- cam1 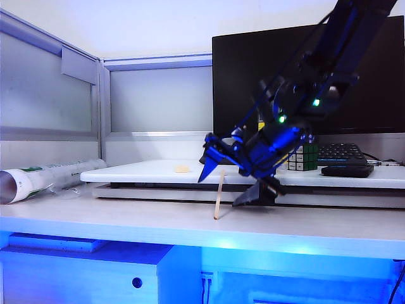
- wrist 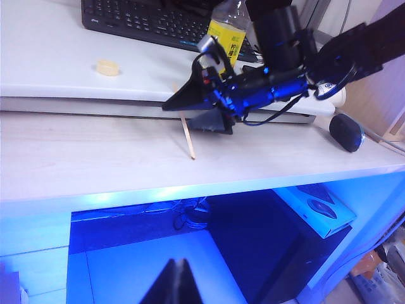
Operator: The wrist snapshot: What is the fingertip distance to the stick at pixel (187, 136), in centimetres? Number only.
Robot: 38.2
